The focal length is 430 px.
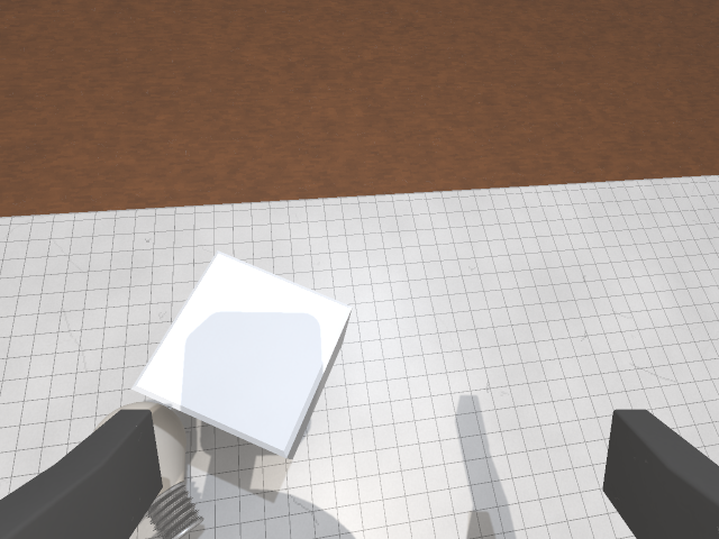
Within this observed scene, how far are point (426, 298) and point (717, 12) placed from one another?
2.462 metres

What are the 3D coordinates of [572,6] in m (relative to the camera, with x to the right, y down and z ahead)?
(0.858, -1.062, 1.743)

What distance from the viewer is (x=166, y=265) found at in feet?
0.619

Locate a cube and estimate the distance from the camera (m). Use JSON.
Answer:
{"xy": [248, 354], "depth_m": 0.129}

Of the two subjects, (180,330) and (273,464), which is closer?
(180,330)

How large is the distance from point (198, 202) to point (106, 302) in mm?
1099

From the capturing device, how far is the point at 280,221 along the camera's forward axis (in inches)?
8.00

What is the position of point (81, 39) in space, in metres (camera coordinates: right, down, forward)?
(-0.902, -0.745, 1.403)

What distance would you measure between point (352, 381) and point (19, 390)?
12.6 centimetres

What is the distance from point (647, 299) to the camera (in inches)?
8.13

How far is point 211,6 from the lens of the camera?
60.20 inches

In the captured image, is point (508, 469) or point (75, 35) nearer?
point (508, 469)

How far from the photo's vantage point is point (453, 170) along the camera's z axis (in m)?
1.342

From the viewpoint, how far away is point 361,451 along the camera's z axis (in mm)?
166

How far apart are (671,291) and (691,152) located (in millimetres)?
1658

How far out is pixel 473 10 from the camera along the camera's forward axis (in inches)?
65.66

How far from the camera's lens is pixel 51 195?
116.6 centimetres

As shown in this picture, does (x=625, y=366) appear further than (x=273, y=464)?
Yes
